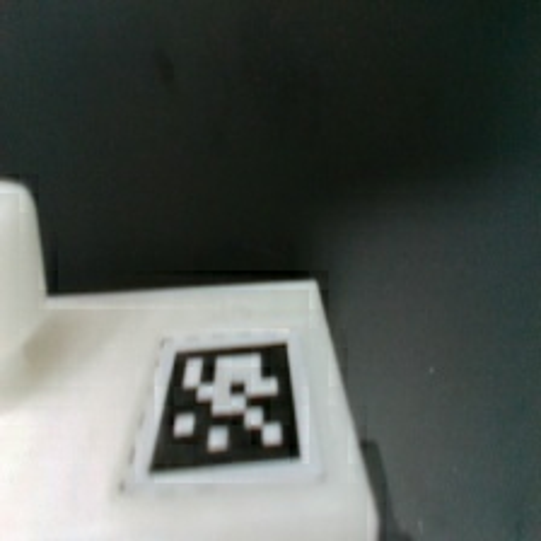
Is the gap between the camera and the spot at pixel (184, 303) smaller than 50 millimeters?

no

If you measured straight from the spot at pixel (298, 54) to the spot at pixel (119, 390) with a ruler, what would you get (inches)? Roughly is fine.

About 2 inches apart.

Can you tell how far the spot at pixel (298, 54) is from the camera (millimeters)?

88 millimeters, roughly.

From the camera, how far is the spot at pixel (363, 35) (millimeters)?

Roughly 89 millimeters from the viewpoint.

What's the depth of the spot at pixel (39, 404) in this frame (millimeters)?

Its depth is about 64 millimeters.

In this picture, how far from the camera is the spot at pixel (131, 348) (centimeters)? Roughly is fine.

I'd estimate 7 centimeters.

